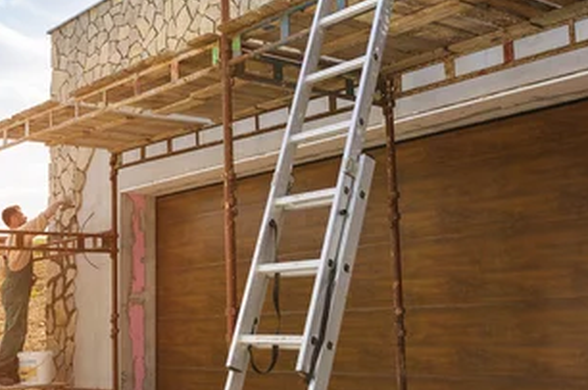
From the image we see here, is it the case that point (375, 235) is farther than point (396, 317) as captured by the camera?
Yes

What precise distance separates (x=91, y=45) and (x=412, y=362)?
6126mm

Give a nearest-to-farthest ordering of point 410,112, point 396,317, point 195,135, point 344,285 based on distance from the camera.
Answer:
point 344,285 → point 396,317 → point 410,112 → point 195,135

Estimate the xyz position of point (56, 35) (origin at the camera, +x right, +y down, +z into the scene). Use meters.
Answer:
(-3.42, -2.31, 11.17)

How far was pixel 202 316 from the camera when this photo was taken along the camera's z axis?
9.23 m

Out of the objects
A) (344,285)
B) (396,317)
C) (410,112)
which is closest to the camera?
(344,285)

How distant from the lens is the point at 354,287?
7.81 metres

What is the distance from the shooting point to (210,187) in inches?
369

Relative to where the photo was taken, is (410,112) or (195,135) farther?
(195,135)

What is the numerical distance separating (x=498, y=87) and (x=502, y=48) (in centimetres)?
30

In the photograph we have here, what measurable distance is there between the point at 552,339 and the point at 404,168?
1971 millimetres

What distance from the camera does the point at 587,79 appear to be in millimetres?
6065

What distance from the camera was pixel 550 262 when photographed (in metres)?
6.45

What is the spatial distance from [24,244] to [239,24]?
4.32m

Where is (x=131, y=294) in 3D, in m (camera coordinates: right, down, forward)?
(-2.01, 1.24, 9.73)

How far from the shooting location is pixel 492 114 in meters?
6.84

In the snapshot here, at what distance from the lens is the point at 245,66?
18.0ft

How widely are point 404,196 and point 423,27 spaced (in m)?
2.44

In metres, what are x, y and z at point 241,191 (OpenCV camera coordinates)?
(-0.60, -0.04, 8.94)

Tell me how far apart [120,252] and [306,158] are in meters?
3.09

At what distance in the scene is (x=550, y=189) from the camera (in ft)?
21.4

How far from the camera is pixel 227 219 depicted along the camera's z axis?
185 inches

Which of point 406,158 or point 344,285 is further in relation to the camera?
point 406,158
